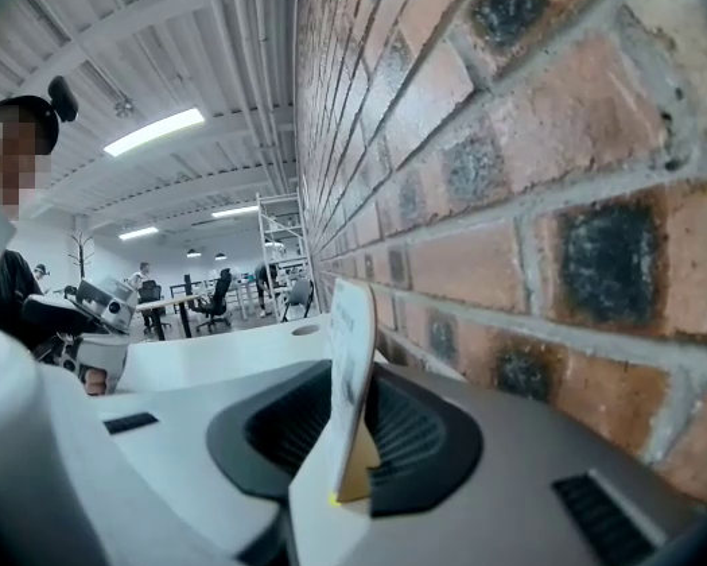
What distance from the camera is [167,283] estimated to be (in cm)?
414.6

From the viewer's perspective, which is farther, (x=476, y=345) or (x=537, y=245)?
(x=476, y=345)

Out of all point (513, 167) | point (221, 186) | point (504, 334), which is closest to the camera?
point (513, 167)

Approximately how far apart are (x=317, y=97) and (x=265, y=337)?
66.8cm

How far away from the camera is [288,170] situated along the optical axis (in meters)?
3.345

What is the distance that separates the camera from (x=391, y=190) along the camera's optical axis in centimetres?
20.0

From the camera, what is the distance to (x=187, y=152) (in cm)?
226.2

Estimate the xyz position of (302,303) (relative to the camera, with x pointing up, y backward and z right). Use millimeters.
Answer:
(-146, -1369, -348)

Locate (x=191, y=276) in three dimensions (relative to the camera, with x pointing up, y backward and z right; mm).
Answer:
(61, -4236, -3970)

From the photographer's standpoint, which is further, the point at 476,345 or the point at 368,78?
the point at 368,78

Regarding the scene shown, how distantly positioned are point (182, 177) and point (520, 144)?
4.763 m

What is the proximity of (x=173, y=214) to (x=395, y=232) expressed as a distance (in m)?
5.587

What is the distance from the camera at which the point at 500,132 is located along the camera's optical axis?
0.233 feet

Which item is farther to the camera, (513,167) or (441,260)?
(441,260)

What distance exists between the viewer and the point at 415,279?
196 millimetres

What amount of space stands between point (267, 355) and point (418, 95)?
39.2 cm

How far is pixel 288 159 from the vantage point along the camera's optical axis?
3.167 metres

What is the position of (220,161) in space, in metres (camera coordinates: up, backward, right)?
(2.087, -2.797, -2.360)

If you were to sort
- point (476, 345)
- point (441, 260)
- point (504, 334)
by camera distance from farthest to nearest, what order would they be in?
point (441, 260), point (476, 345), point (504, 334)

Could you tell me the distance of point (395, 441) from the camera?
8.1 cm

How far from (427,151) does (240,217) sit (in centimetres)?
494.9

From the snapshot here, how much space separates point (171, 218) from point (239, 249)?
185.9 centimetres

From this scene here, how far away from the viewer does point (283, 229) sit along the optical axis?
2.711 metres
